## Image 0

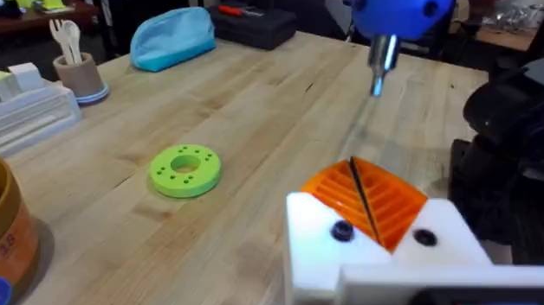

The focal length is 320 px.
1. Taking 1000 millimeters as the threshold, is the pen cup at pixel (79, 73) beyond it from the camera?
No
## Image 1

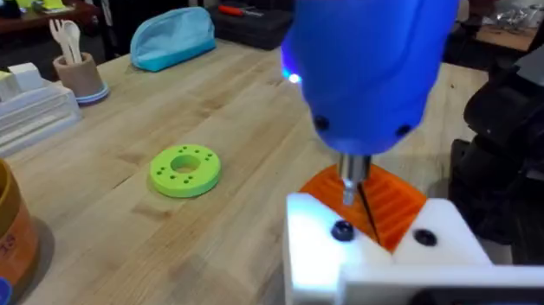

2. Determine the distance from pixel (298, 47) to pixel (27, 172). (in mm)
448
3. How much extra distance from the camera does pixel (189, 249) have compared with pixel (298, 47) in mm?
234
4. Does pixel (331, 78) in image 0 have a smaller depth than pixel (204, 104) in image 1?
No
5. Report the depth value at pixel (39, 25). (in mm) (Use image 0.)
1218
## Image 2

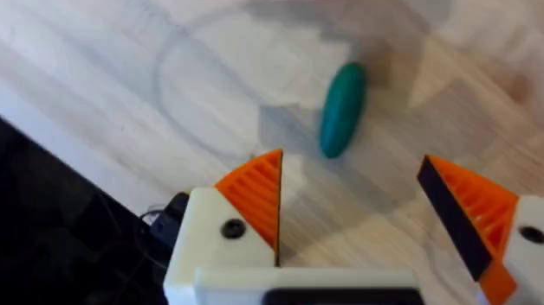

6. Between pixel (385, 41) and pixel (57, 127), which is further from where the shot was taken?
pixel (57, 127)
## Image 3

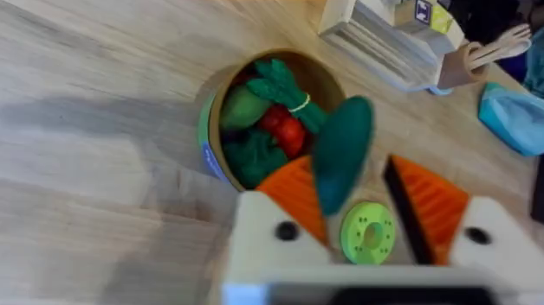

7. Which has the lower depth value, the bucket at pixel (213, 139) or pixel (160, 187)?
bucket at pixel (213, 139)
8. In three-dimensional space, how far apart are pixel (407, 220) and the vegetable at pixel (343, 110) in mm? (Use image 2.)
144
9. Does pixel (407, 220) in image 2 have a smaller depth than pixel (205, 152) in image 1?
Yes
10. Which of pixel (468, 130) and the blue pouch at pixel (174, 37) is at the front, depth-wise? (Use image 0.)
pixel (468, 130)
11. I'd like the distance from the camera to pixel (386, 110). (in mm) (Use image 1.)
92
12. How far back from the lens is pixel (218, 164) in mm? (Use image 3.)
250
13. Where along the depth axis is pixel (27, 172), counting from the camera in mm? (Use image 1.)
402
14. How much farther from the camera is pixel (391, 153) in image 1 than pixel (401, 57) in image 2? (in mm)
207
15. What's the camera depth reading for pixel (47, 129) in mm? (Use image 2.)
363
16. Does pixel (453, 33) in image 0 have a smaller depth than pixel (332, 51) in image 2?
No
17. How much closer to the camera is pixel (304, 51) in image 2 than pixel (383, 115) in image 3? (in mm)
176
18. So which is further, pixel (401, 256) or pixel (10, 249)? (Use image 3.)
pixel (401, 256)
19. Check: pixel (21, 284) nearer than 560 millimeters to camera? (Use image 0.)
Yes
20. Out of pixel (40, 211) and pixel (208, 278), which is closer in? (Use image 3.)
pixel (40, 211)
